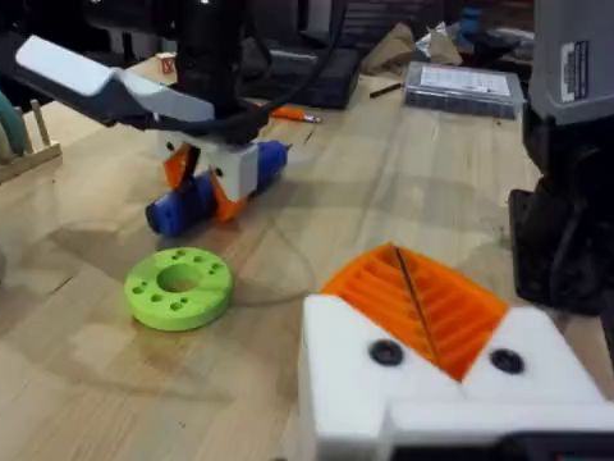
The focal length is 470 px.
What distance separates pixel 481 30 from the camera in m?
1.589

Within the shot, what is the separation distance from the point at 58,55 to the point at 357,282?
0.288 metres

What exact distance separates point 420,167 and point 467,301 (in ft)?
1.700

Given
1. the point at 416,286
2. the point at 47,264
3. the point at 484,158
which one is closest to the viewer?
the point at 416,286

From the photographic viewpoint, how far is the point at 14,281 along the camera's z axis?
0.397 metres

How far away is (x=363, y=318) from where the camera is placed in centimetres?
12.6

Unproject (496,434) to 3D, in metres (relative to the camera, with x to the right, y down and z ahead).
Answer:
(0.035, 0.037, 0.087)

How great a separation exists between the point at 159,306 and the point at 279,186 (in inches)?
9.85

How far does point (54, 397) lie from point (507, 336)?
0.996 ft

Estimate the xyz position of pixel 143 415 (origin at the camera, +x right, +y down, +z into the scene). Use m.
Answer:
(-0.109, 0.123, 0.304)

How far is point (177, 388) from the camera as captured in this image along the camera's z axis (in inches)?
12.74

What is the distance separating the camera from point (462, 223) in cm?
52.7

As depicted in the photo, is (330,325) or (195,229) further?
(195,229)

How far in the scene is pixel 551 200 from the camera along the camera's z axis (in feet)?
1.430

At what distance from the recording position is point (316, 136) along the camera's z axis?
69.6 cm

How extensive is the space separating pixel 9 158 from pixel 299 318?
0.402m

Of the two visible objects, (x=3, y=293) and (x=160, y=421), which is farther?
(x=3, y=293)

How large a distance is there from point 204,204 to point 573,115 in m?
0.337

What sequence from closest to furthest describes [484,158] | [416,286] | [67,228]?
[416,286], [67,228], [484,158]

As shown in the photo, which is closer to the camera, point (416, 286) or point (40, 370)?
point (416, 286)

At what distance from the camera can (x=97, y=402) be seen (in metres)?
0.309

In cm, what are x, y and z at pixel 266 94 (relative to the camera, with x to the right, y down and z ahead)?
(-6.9, -23.1, 79.1)

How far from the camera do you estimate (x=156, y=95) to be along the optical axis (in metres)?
0.334
